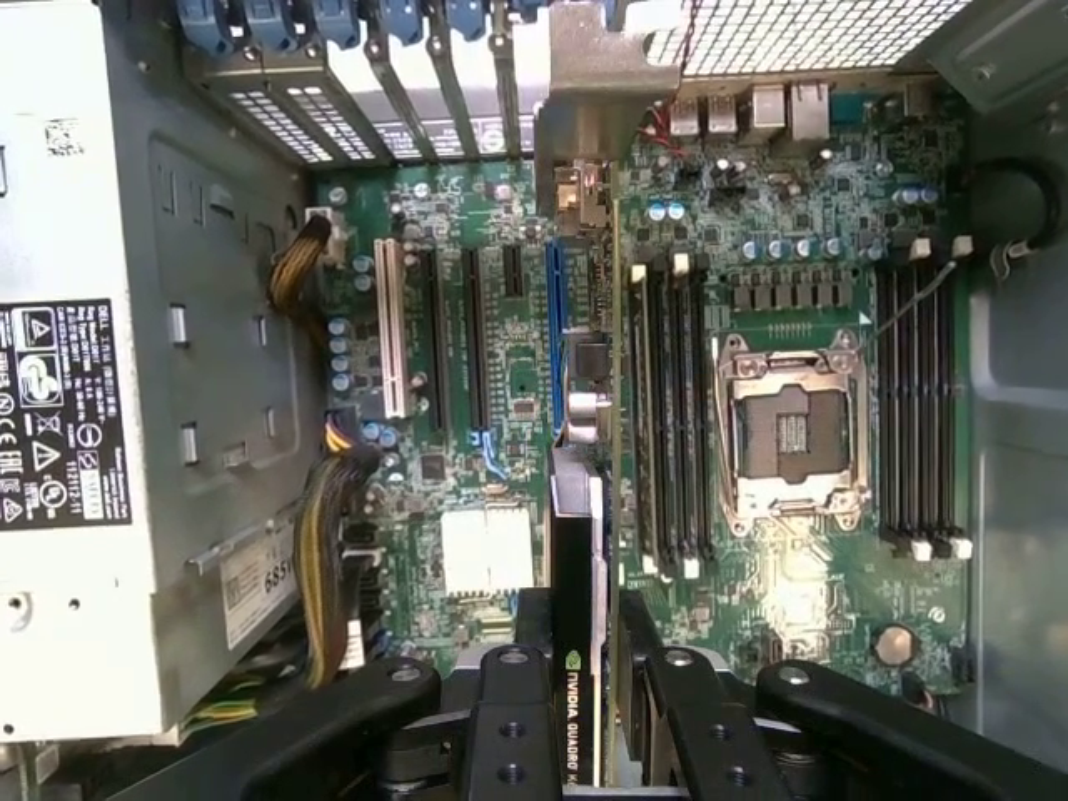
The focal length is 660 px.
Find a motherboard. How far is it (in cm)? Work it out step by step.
Location: (791, 488)
Opposite edges: (331, 399), (967, 392)
Apparent span = sqrt((967 - 331)**2 + (399 - 392)**2) = 636 px
Physical span ~ 32.1 cm
Depth = focal length * physical span / apparent span = 660 * 32.1 / 636 = 33.3 cm
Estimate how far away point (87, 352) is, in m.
0.184
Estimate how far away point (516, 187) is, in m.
0.322
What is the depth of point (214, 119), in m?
0.236
